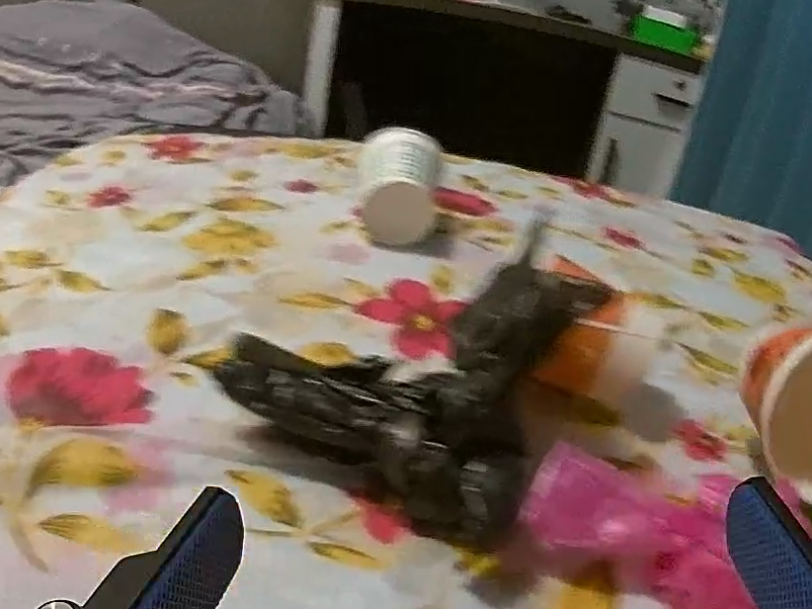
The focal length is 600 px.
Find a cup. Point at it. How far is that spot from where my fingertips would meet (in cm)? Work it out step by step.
Where the fingertips would meet: pixel (484, 482), depth ~ 13.1 cm
Cup: pixel (401, 161), depth ~ 41.3 cm
Forward = object depth - fingertip depth = 41.3 - 13.1 = 28.2 cm
Right of the fingertips ~ -5.9 cm
Down from the fingertips ~ -15.0 cm
Straight-line distance = sqrt(forward**2 + right**2 + down**2) = sqrt(28.2**2 + (-5.9)**2 + (-15.0)**2) = 32.5 cm
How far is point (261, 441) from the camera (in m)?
0.23
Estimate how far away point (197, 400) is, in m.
0.24
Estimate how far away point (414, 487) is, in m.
0.21
